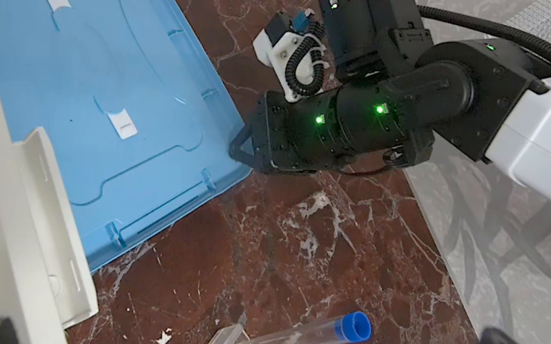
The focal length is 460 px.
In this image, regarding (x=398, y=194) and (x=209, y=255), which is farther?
(x=398, y=194)

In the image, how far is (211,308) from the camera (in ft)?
1.43

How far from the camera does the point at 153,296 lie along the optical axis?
1.339 feet

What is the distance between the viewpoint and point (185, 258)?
437mm

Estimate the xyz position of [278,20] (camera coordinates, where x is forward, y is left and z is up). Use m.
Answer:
(0.442, -0.002, 0.140)

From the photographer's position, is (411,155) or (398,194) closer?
(411,155)

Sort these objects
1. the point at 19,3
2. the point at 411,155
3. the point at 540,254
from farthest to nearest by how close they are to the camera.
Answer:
the point at 540,254 > the point at 19,3 > the point at 411,155

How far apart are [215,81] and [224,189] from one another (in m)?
0.12

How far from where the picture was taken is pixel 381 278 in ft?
1.90

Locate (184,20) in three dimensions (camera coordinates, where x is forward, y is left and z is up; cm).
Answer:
(50.6, 10.4, 16.3)

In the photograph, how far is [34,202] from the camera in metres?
0.23

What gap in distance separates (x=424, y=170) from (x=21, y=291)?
636 millimetres

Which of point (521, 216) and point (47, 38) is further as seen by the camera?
point (521, 216)

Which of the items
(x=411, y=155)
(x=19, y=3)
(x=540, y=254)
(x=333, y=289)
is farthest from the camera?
(x=540, y=254)

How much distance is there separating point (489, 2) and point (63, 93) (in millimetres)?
552

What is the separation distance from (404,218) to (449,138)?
0.35 m

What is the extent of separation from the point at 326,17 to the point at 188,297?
0.837ft

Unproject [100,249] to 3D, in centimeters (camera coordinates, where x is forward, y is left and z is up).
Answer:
(38.2, 14.3, -5.6)

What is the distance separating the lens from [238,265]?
0.47 metres

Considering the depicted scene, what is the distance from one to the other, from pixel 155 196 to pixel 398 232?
336mm

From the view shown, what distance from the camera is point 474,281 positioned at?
2.353 ft

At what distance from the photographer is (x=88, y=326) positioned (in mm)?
371

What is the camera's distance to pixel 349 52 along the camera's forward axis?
353 millimetres
